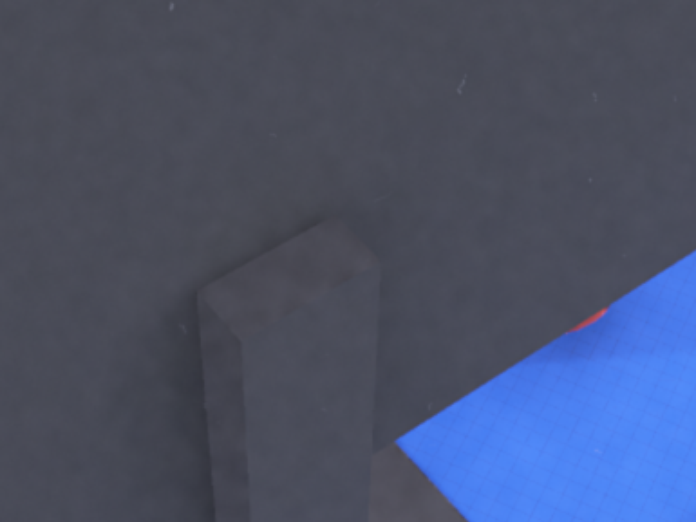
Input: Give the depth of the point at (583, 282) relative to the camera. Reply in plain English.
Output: Relative to the camera, the point at (583, 282) sits at a depth of 27.1 in.
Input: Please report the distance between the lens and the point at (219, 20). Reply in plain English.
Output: From where the picture was taken, the point at (219, 20) is about 17.2 in away.
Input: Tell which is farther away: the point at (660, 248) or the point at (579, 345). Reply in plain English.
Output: Of the point at (660, 248) and the point at (579, 345), the one sitting further away is the point at (579, 345).
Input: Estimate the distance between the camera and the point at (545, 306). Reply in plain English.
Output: The point at (545, 306) is at a depth of 26.7 in.
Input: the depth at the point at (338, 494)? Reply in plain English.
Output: From the viewpoint of this photo, the point at (338, 494) is 23.9 in away.
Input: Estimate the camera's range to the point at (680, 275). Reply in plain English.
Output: The depth of the point at (680, 275) is 34.7 in.
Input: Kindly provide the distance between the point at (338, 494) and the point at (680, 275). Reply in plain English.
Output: The 3D distance between the point at (338, 494) and the point at (680, 275) comes to 13.5 in.
